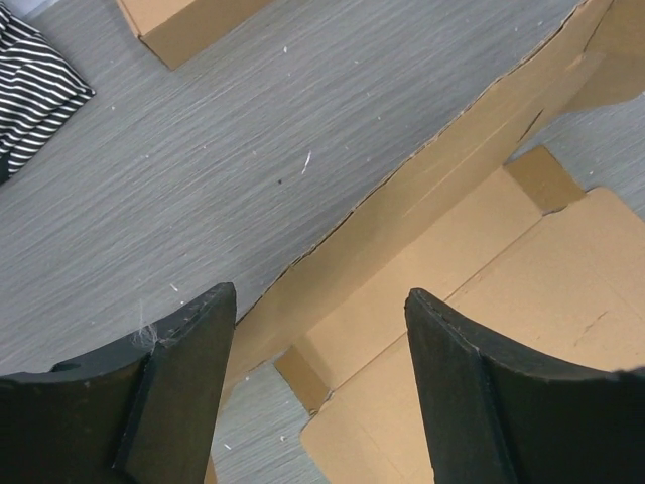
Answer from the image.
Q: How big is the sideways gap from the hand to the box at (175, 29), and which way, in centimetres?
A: Left 14.1 centimetres
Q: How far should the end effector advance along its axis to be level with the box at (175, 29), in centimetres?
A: 31.7 centimetres
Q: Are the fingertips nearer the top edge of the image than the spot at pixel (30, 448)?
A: Yes
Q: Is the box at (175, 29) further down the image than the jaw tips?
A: No
